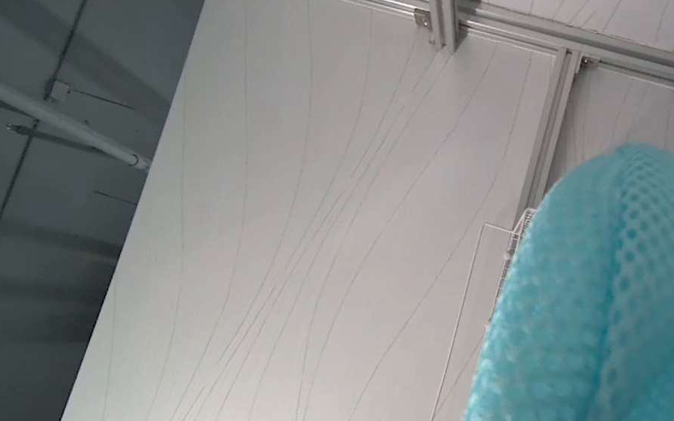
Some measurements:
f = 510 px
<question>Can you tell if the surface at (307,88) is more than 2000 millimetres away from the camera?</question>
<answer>nope</answer>
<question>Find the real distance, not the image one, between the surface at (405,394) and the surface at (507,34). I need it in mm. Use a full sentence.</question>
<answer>The surface at (405,394) and the surface at (507,34) are 501 millimetres apart.</answer>
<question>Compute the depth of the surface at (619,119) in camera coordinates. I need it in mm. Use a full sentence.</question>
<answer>Measured from the camera, the surface at (619,119) is 677 millimetres away.</answer>
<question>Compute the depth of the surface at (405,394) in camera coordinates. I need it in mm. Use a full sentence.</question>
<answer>The estimated depth of the surface at (405,394) from the camera is 663 millimetres.</answer>
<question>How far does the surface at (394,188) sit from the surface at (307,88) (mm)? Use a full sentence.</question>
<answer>The distance from the surface at (307,88) to the surface at (394,188) is 194 millimetres.</answer>
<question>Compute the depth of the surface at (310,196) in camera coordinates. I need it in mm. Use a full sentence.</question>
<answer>Measured from the camera, the surface at (310,196) is 754 millimetres away.</answer>
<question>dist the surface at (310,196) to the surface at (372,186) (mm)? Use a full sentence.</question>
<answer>The estimated distance from the surface at (372,186) to the surface at (310,196) is 90 millimetres.</answer>
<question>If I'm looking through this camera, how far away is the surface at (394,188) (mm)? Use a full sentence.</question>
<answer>The camera's distance to the surface at (394,188) comes out to 729 millimetres.</answer>
